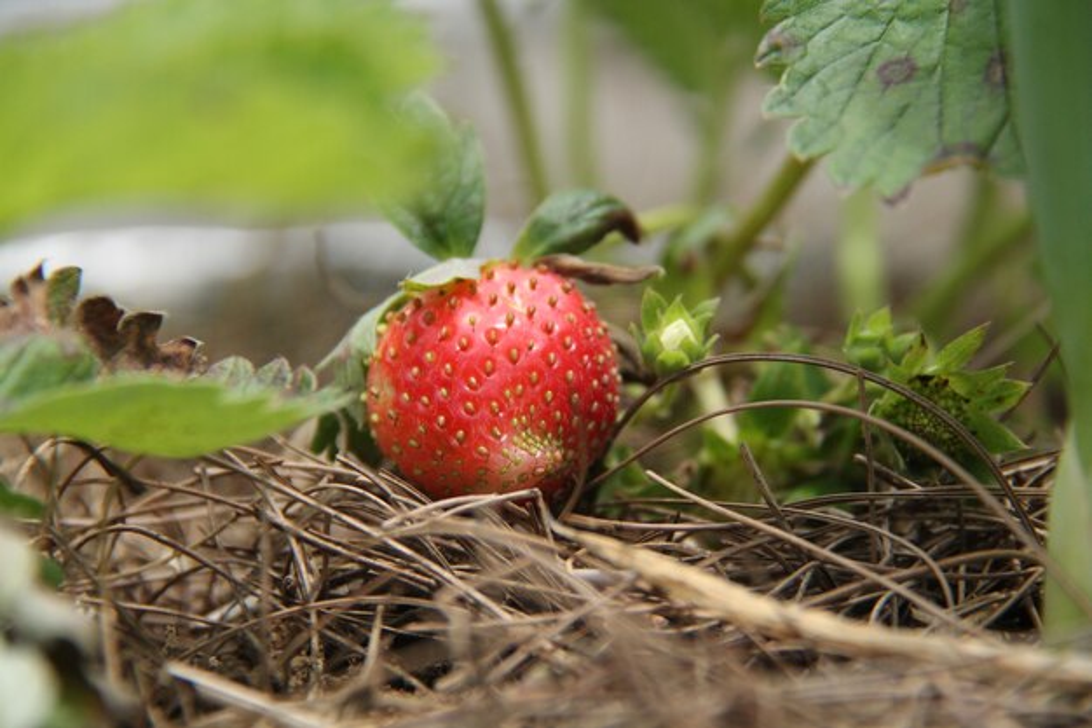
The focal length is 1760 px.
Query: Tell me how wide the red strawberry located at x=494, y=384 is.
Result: 28 mm
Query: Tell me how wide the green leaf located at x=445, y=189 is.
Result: 12 mm
